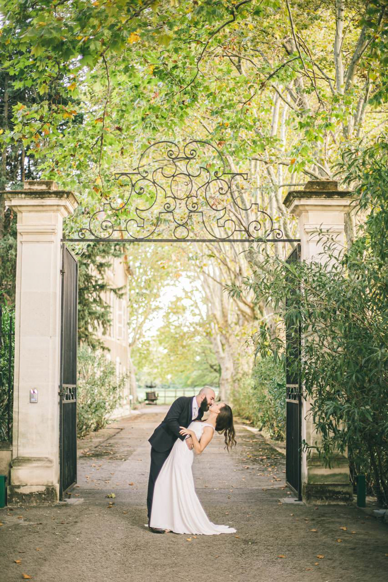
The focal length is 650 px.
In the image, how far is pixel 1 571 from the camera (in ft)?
19.7

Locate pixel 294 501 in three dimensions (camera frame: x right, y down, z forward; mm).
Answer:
(1412, 2948, 9117)

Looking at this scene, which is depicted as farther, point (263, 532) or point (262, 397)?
point (262, 397)

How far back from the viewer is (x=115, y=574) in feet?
19.6

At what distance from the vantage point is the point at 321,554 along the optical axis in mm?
6609

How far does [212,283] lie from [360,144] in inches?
907

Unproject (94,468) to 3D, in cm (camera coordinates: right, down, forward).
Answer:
(-198, 353, 1295)

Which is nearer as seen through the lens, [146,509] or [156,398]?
[146,509]

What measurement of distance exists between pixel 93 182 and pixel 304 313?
6980 mm

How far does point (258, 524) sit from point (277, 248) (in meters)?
10.3

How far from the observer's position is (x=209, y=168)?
12.6 m

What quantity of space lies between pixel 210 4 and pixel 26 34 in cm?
280

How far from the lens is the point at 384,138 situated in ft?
27.0

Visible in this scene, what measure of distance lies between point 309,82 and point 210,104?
8.44 feet

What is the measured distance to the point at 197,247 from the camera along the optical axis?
24594mm

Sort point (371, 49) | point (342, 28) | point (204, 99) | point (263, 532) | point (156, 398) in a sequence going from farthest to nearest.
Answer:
point (156, 398)
point (204, 99)
point (342, 28)
point (371, 49)
point (263, 532)

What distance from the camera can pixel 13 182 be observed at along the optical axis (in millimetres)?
17453

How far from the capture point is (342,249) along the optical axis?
28.2 feet

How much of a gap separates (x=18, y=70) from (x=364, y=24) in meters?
5.87

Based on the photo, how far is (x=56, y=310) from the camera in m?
9.09

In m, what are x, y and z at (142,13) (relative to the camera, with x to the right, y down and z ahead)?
(-0.71, -3.82, 8.98)

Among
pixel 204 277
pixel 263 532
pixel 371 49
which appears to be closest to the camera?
pixel 263 532

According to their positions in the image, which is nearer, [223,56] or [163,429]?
[163,429]
